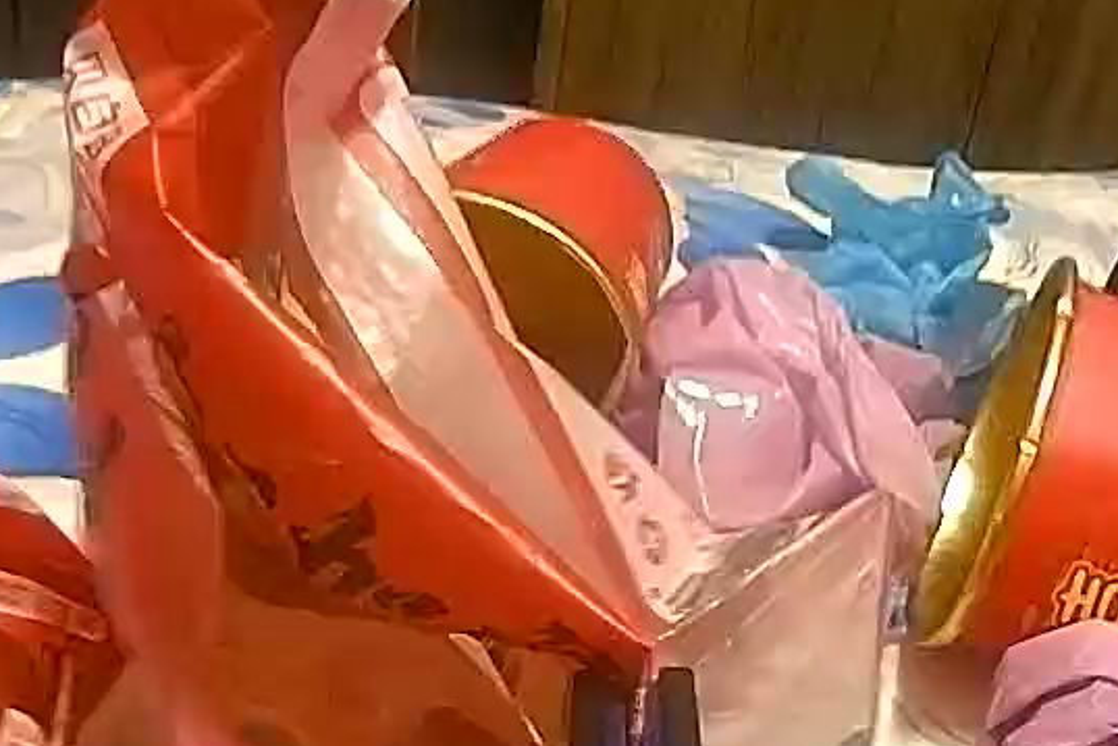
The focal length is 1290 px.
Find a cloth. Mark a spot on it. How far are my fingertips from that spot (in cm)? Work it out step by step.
Where the fingertips would meet: at (631, 739), depth ≈ 13.1 cm
Cloth: at (774, 410), depth ≈ 21.5 cm
Forward = object depth - fingertip depth = 21.5 - 13.1 = 8.4 cm
Right of the fingertips ≈ 2.4 cm
Down from the fingertips ≈ -3.4 cm
Distance = √(forward² + right² + down²) = √(8.4² + 2.4² + (-3.4)²) = 9.4 cm
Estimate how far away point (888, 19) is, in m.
0.820
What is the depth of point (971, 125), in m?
0.834
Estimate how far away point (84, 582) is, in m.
0.163
